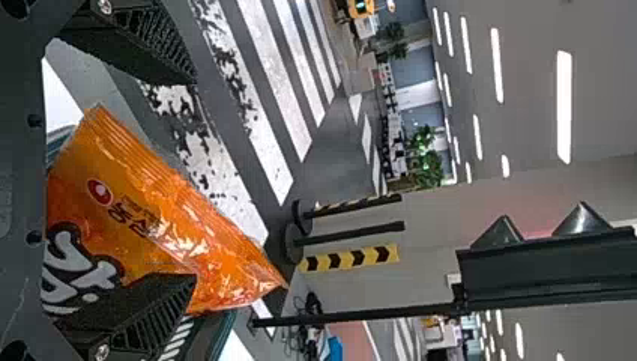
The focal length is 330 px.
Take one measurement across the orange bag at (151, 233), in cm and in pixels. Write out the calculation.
True span: about 14.7 cm
Edge pixels: (60, 153), (234, 306)
Span in pixels = sqrt((234 - 60)^2 + (306 - 153)^2) = 232 px
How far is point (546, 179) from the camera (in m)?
2.550
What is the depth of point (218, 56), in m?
2.114
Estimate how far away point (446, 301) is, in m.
2.515
